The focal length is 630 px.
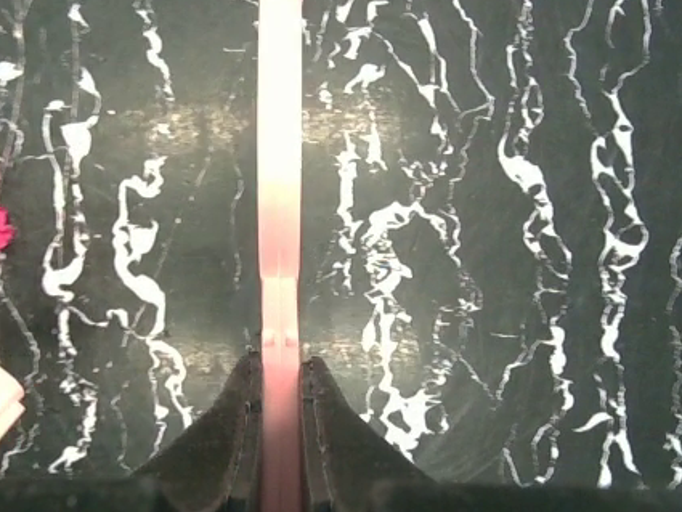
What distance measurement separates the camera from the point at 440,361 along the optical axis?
1.215 feet

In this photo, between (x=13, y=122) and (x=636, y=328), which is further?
(x=636, y=328)

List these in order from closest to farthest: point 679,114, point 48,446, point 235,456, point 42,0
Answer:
point 235,456 → point 42,0 → point 48,446 → point 679,114

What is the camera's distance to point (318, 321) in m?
0.356

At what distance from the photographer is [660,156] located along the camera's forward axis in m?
0.380

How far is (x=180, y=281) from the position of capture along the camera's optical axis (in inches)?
13.41

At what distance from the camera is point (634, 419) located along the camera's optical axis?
0.395m

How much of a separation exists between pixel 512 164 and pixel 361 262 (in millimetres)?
101

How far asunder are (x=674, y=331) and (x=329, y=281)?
21.4 cm

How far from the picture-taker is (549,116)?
36.6 centimetres

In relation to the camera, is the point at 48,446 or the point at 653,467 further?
the point at 653,467

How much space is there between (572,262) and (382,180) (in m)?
0.123

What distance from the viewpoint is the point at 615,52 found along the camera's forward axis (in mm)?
369

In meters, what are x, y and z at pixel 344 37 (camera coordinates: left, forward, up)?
(-0.001, 0.343, 0.116)

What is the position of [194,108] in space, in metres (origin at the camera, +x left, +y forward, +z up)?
(0.078, 0.333, 0.078)

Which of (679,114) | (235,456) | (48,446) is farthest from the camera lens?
(679,114)

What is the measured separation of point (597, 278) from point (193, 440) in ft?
1.107

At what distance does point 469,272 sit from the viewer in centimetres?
36.8

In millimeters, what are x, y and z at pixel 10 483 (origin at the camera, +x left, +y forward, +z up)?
(18, 32, -12)

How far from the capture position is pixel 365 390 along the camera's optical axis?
36.4 centimetres

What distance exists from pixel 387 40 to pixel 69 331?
0.234 m

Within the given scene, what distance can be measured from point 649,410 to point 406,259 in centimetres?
18.2

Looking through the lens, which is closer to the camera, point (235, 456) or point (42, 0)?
point (235, 456)
